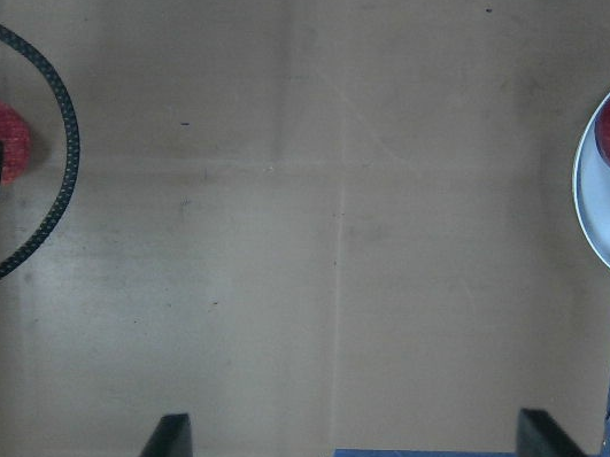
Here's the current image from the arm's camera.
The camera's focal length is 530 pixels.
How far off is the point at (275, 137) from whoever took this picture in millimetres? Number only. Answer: 403
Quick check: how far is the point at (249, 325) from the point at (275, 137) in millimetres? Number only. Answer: 150
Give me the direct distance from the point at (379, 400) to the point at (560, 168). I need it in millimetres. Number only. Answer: 231
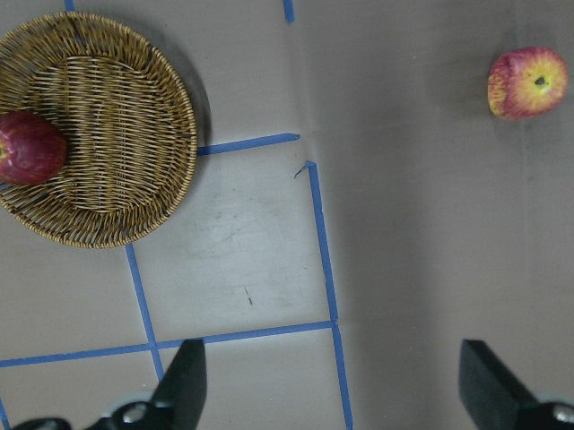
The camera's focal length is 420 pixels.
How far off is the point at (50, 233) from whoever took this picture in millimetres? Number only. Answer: 473
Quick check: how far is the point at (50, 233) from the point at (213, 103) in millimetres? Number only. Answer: 236
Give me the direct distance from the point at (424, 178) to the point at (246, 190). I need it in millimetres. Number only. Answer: 207
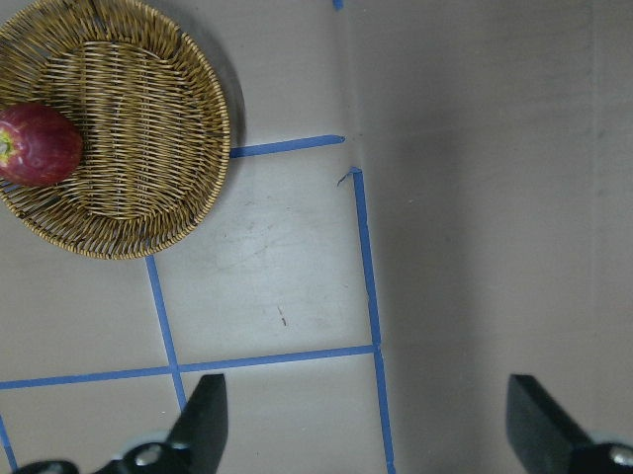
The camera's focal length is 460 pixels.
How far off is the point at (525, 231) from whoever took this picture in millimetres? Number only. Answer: 486
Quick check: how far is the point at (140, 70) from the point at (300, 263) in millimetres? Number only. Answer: 252
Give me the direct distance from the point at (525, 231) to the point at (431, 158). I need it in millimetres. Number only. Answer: 128
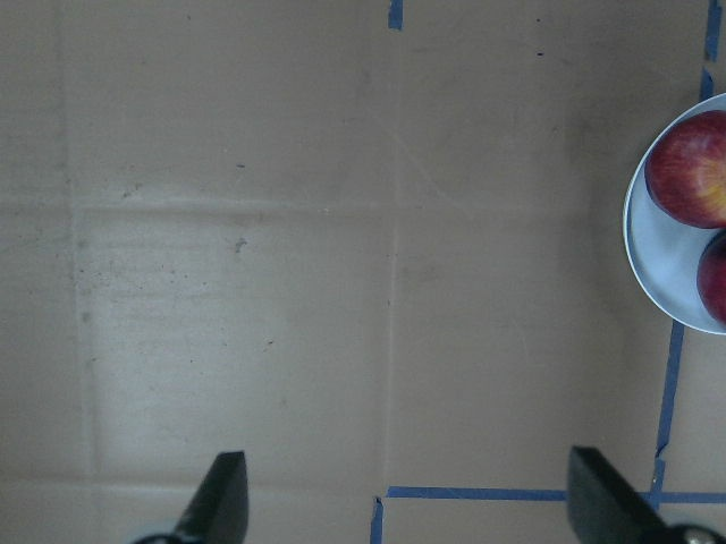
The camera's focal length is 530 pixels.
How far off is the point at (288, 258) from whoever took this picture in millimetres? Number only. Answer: 413
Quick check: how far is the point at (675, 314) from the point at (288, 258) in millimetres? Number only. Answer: 300
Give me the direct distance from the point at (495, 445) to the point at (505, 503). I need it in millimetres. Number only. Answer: 54
